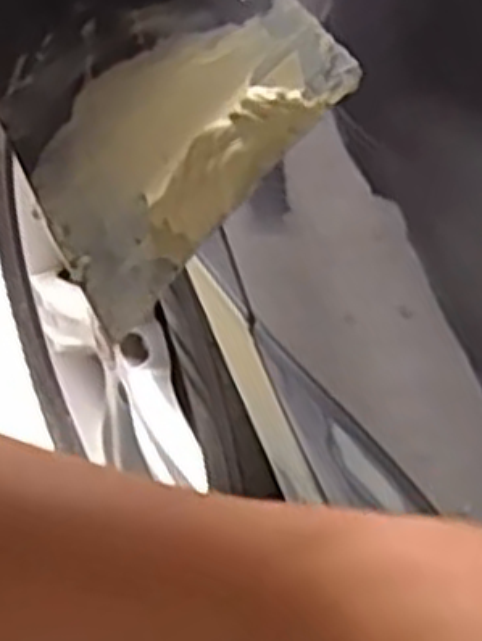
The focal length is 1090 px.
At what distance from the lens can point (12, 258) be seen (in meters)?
1.183

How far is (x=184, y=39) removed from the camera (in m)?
0.233

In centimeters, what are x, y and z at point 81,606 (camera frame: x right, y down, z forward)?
(-3.8, 6.8, 27.0)

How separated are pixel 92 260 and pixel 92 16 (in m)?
0.063

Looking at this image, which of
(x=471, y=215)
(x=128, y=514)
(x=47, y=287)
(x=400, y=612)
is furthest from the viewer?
(x=47, y=287)

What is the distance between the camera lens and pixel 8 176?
43.49 inches

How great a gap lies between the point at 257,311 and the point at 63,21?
10.46 inches

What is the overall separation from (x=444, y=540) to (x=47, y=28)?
154mm

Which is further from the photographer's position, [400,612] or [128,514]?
[128,514]

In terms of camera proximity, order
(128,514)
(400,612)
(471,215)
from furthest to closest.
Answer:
(471,215) → (128,514) → (400,612)

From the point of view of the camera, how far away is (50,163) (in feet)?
0.819

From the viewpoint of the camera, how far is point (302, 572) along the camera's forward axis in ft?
0.843

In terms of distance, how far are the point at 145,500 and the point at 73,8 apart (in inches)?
4.87

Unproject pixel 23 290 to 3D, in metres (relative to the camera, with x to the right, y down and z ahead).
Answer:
(-0.236, -0.033, 1.182)

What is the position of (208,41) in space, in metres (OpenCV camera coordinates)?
(-0.007, -0.060, 0.228)

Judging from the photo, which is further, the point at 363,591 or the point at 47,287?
the point at 47,287

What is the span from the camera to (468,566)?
0.813 feet

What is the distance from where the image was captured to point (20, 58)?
0.267 meters

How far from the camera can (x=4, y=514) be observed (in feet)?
0.924

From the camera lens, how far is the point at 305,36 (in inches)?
8.39

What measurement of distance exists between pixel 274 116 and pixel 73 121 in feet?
0.206

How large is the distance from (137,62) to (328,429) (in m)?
0.277
